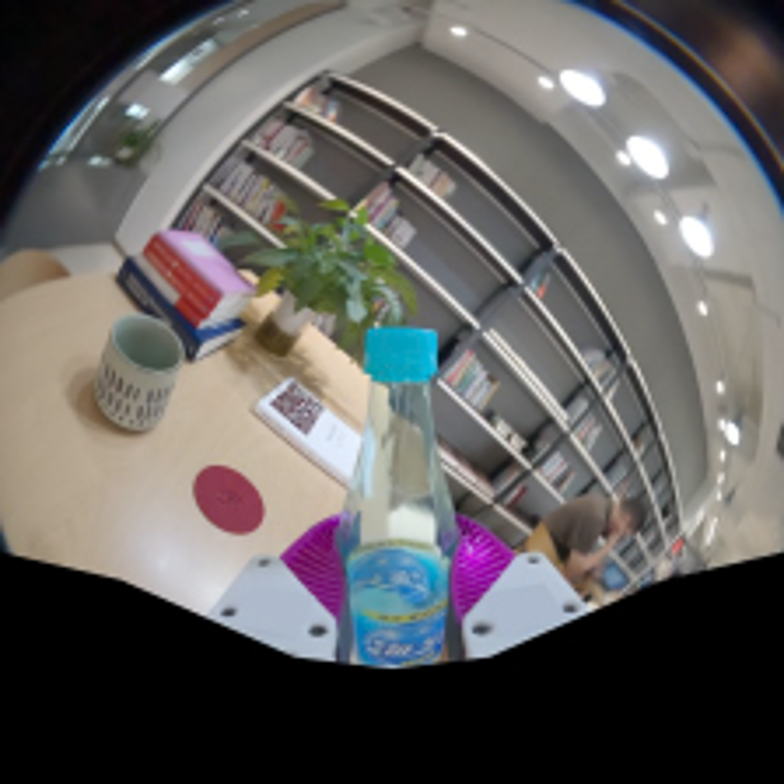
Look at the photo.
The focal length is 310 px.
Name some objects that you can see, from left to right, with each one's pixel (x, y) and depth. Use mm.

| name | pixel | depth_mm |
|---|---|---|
| book | [183, 260] | 359 |
| book | [197, 341] | 379 |
| red round coaster | [225, 495] | 283 |
| book | [292, 411] | 494 |
| green potted plant | [334, 267] | 517 |
| bookshelf | [572, 414] | 2169 |

